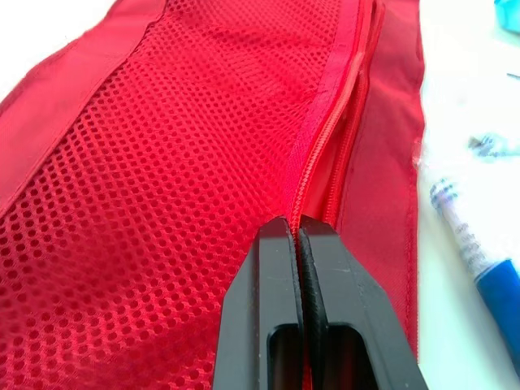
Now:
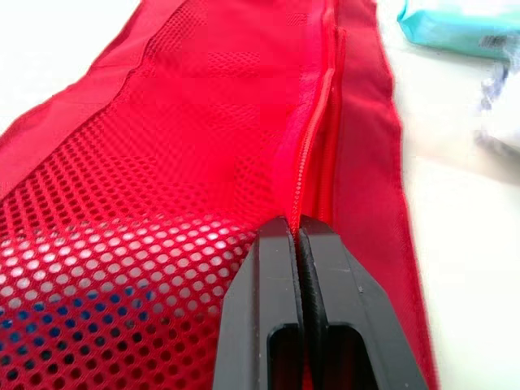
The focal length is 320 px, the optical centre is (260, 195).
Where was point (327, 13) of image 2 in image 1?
out of view
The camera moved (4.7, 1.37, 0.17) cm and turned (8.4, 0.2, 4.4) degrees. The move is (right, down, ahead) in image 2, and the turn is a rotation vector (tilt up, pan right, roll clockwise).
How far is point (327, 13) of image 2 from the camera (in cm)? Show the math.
Same point in image 1: out of view, so can't triangulate
Depth ~ 20.5 cm
